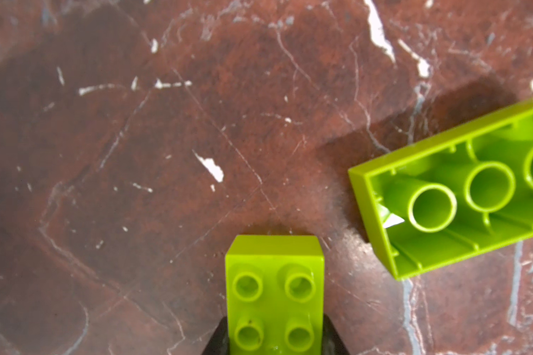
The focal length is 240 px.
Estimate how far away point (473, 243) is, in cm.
6.8
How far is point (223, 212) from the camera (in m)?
0.09
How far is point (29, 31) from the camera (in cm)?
8.6
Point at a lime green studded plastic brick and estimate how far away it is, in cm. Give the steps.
Pixel: (273, 266)
Edges: (228, 321), (322, 321)
Apparent size = 322 - 228 = 94 px
True size ~ 3.1 cm
Depth = focal length * true size / apparent size = 240 * 3.1 / 94 = 7.9 cm
